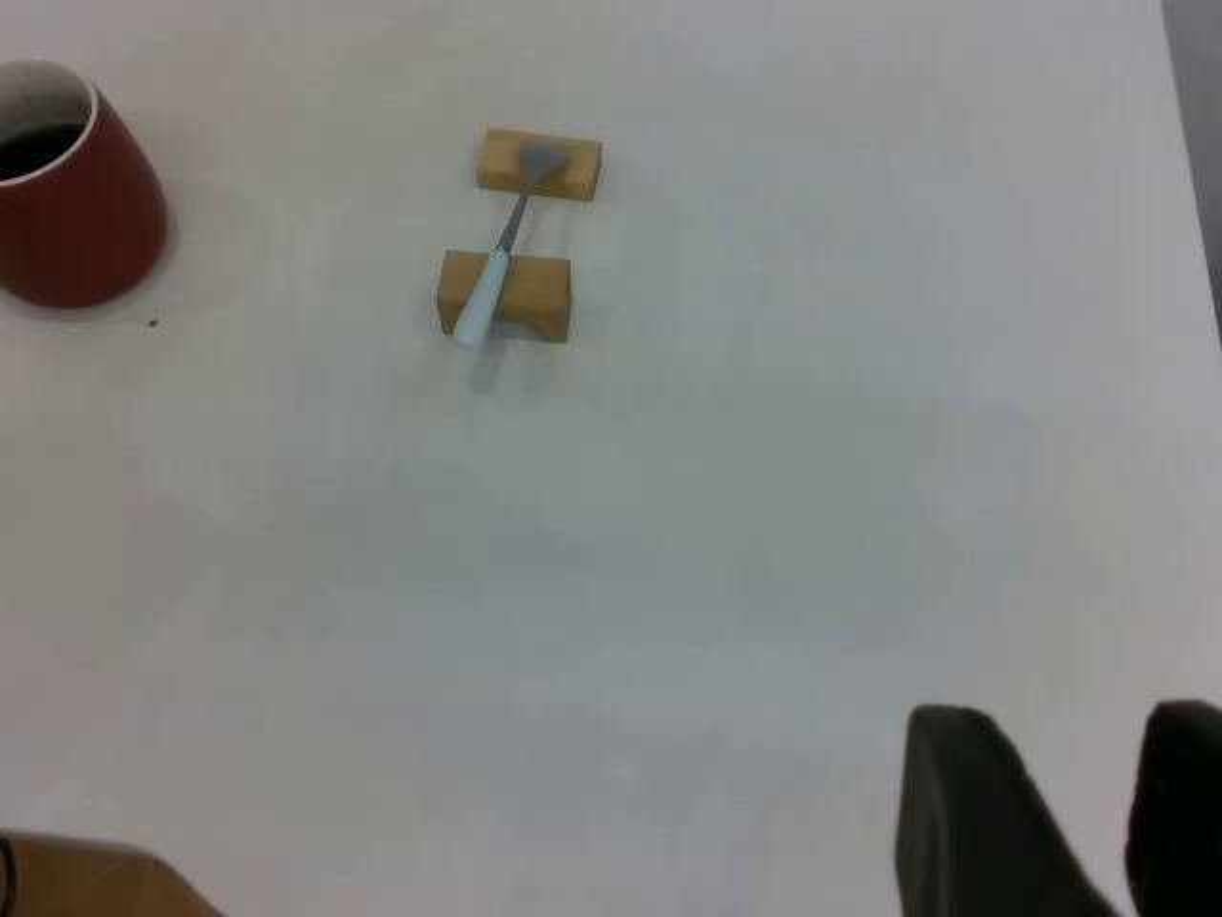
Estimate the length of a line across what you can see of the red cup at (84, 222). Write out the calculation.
True span ≈ 10.1 cm
Edge pixels: (84, 77), (84, 306)
Span in pixels = 306 - 77 = 229 px
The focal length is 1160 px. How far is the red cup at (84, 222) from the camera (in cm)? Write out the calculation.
Depth = focal length × true span / span in pixels = 1160 × 10.1 / 229 = 51.2 cm
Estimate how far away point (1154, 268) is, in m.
0.58
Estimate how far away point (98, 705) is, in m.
0.46
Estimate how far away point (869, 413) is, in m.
0.54
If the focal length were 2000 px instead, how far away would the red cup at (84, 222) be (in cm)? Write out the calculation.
Depth = focal length × true span / span in pixels = 2000 × 10.1 / 229 = 88.2 cm
